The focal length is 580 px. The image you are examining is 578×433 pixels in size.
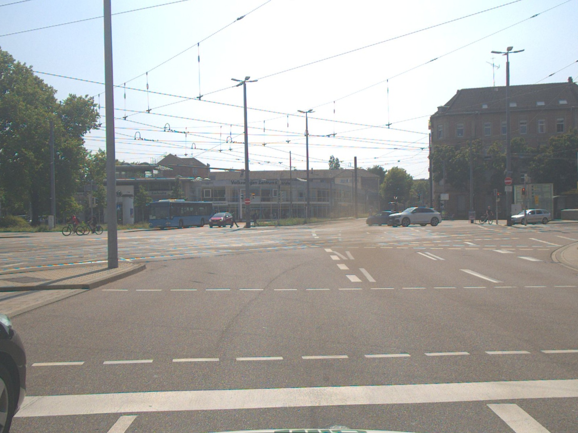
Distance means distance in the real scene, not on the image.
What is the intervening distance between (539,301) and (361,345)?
512 cm

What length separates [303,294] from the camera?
11325 millimetres

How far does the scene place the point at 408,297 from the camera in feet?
36.2

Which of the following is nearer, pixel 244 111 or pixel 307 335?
pixel 307 335

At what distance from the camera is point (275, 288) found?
39.7 feet

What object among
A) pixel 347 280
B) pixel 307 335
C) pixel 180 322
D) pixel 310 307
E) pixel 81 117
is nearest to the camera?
pixel 307 335

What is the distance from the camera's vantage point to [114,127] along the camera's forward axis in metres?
15.2

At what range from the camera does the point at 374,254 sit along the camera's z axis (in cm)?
2074

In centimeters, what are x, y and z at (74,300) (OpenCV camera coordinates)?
(-382, 142, 1042)

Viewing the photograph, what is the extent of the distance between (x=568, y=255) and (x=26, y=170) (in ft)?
193

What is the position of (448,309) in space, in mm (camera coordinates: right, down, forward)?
(2616, 1447, 9549)

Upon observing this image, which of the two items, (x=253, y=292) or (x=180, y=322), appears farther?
(x=253, y=292)

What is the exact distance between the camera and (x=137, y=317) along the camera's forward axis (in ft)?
28.5

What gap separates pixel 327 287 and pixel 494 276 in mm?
4989

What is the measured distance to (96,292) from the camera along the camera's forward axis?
1145 centimetres

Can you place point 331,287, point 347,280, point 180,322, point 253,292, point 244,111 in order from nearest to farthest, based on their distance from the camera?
point 180,322 → point 253,292 → point 331,287 → point 347,280 → point 244,111

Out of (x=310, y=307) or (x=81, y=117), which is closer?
(x=310, y=307)

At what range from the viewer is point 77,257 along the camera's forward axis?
823 inches

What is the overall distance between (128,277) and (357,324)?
24.8ft

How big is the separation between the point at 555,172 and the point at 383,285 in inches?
2893

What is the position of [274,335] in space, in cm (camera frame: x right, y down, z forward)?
(-18, 144, 744)

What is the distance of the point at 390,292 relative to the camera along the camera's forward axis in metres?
11.7

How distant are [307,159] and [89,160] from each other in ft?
95.4
